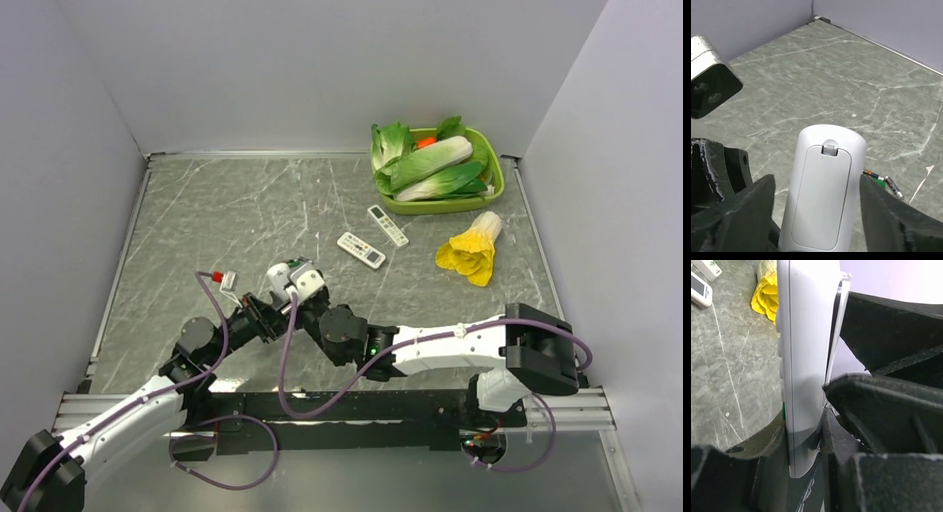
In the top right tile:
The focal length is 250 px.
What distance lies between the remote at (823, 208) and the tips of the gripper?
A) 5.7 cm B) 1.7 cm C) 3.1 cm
B) 1.7 cm
